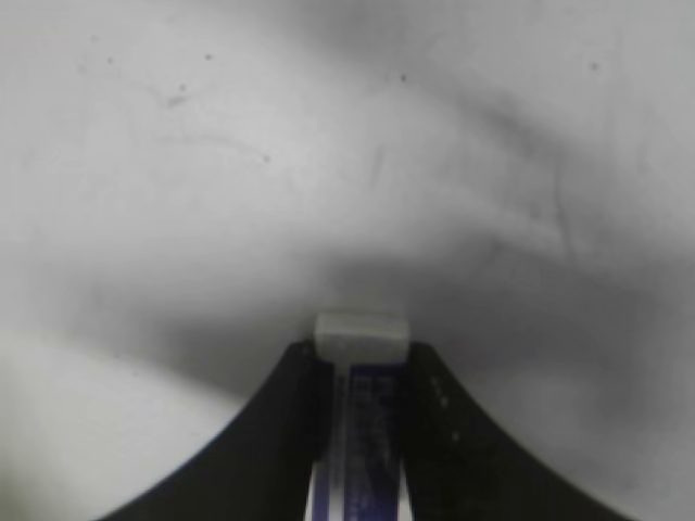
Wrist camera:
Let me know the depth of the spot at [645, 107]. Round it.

10 centimetres from the camera.

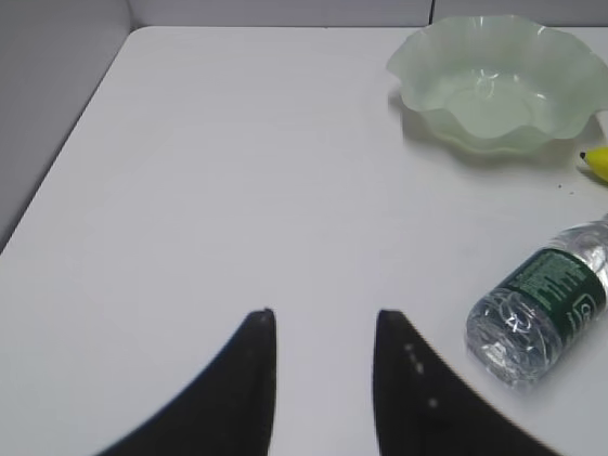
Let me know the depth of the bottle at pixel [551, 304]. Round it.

34 centimetres from the camera.

